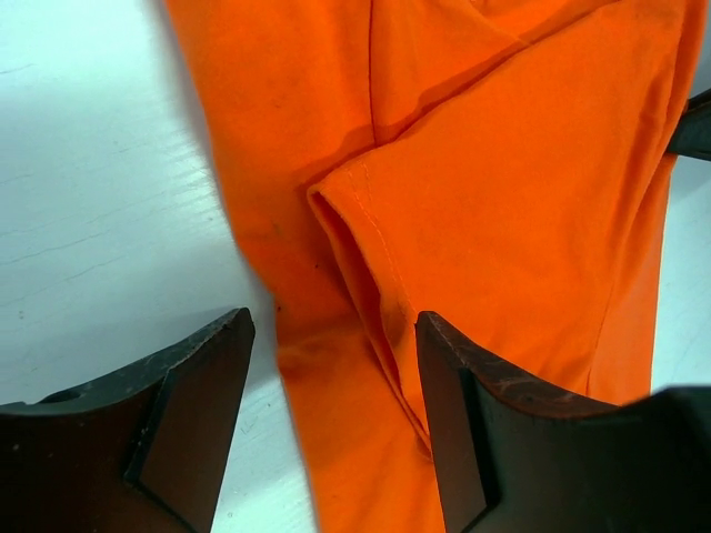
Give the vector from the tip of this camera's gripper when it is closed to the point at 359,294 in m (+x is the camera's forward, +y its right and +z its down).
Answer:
(0.003, 0.010, -0.008)

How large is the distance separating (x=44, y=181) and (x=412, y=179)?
11.2 centimetres

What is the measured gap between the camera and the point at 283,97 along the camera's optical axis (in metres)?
0.134

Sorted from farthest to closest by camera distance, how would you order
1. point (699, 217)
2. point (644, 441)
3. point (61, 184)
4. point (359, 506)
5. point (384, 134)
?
point (699, 217)
point (359, 506)
point (384, 134)
point (61, 184)
point (644, 441)

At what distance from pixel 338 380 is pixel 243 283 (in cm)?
5.1

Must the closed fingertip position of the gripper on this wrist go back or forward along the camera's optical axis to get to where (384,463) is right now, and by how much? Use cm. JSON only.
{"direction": "forward", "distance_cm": 2.8}

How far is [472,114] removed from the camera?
163mm

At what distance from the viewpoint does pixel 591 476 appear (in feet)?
0.154

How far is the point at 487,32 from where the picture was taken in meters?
0.160

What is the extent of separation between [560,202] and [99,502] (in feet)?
0.643

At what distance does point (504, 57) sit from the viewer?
168 millimetres

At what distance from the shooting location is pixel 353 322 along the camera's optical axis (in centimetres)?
16.1

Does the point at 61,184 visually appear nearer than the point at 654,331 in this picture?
Yes

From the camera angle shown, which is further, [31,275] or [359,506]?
[359,506]

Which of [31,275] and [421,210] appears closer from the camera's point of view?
[31,275]

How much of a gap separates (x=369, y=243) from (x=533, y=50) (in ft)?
0.352

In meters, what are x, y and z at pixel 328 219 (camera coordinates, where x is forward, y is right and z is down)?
(0.143, -0.006, -0.017)

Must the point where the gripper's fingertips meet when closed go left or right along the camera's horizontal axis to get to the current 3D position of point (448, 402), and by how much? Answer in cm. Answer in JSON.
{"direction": "right", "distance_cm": 2.8}

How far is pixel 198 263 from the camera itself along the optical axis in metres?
0.141

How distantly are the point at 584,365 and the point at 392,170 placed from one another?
0.149m

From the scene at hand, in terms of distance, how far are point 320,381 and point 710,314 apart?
28.9 centimetres

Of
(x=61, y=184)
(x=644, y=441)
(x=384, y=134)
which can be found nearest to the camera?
(x=644, y=441)

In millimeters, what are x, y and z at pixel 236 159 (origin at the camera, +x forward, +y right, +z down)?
(134, -34, -34)

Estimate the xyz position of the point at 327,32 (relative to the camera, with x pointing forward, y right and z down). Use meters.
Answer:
(0.135, -0.006, -0.074)

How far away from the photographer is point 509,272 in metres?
0.185

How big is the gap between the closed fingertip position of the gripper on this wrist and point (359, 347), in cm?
2.1

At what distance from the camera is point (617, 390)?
0.807 feet
